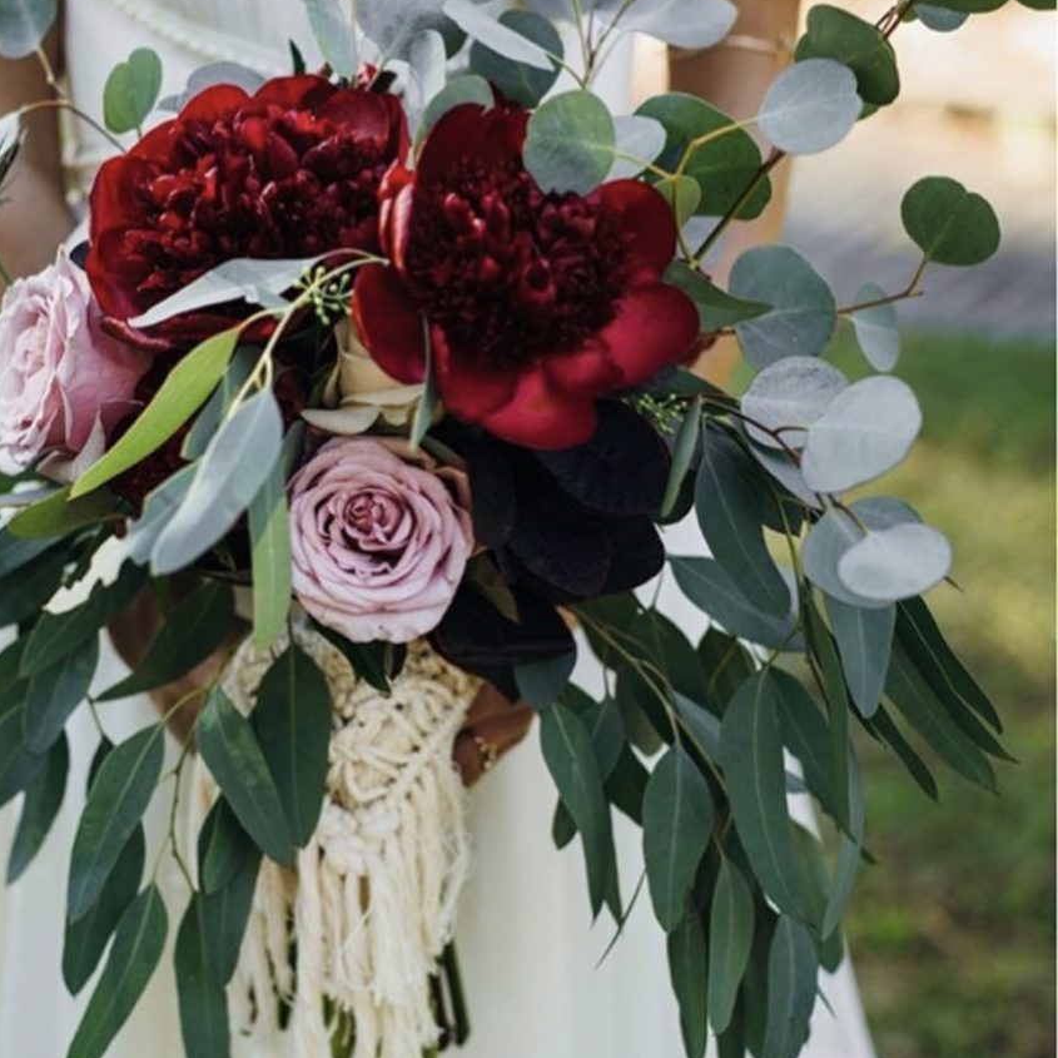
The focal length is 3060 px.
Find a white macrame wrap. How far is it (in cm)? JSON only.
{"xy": [363, 882], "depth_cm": 123.8}
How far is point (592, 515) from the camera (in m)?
1.105
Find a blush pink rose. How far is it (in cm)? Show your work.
Pixel: (55, 374)
Endpoints: (53, 475), (63, 252)
Size in pixels = sqrt((63 - 53)**2 + (475 - 252)**2) = 223 px
Physical size ~ 8.0 cm
Depth = focal length * physical size / size in pixels = 3060 * 8.0 / 223 = 109.8 cm
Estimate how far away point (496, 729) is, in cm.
130.4
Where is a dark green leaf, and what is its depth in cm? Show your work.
Pixel: (760, 789)
Endpoints: (745, 684), (786, 912)
Size in pixels = sqrt((786 - 745)**2 + (912 - 684)**2) = 232 px
Physical size ~ 8.6 cm
Depth = focal length * physical size / size in pixels = 3060 * 8.6 / 232 = 113.4 cm
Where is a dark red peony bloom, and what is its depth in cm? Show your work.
Pixel: (518, 286)
Endpoints: (385, 190), (649, 374)
Size in pixels = sqrt((649 - 385)**2 + (374 - 190)**2) = 322 px
Physical size ~ 10.9 cm
Depth = focal length * physical size / size in pixels = 3060 * 10.9 / 322 = 103.6 cm
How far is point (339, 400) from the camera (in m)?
1.096
